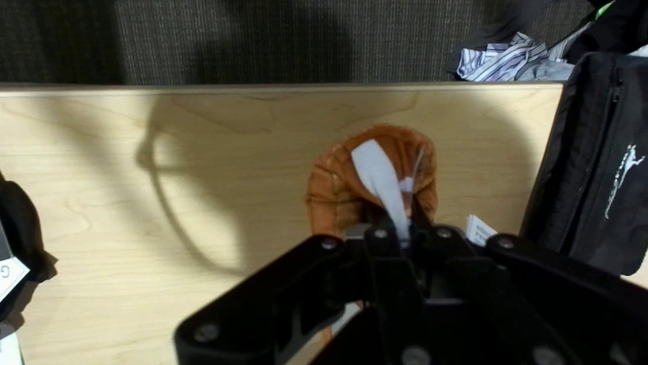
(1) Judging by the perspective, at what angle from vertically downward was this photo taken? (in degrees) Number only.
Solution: 23
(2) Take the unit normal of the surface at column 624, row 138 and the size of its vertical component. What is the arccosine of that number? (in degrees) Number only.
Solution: 13
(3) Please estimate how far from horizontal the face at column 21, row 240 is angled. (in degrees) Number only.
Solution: 76
